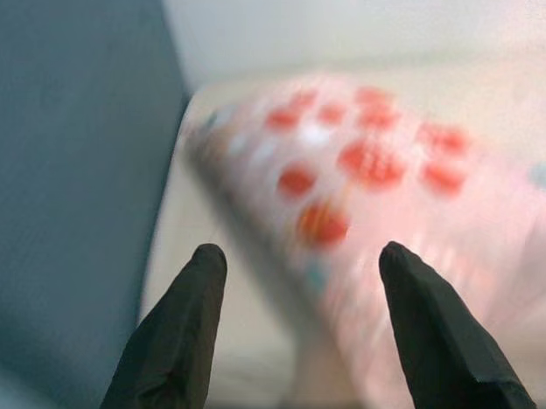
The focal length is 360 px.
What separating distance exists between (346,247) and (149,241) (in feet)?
1.28

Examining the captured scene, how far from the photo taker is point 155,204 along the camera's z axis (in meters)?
0.68

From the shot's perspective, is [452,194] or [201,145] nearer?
[452,194]

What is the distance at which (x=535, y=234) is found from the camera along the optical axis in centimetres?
33.6

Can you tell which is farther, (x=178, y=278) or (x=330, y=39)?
(x=330, y=39)

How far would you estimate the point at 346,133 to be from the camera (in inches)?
18.89

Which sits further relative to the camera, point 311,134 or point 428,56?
point 428,56

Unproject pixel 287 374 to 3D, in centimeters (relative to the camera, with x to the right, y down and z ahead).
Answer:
(1.7, 19.7, 40.9)

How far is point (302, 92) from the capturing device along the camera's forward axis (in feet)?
1.99

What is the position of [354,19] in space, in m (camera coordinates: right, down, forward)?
(0.204, -0.463, 0.875)

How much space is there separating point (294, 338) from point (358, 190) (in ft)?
0.64

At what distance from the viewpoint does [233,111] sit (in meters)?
0.61

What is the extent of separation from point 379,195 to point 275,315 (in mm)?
202

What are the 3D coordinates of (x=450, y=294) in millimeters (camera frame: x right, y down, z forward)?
(40, 21, 80)

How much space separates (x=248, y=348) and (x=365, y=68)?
79.3cm

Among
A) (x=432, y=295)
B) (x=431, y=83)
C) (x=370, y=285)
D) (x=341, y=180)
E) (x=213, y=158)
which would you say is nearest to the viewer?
(x=432, y=295)

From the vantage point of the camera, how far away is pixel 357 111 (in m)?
0.52

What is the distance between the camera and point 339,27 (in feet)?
2.90

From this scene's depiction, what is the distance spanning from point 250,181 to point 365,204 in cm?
16.4

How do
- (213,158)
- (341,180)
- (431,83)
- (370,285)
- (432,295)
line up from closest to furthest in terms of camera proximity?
(432,295)
(370,285)
(341,180)
(213,158)
(431,83)

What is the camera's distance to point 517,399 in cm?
6.1

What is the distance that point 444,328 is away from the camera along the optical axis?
0.07m

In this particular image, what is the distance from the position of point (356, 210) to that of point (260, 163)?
159 mm
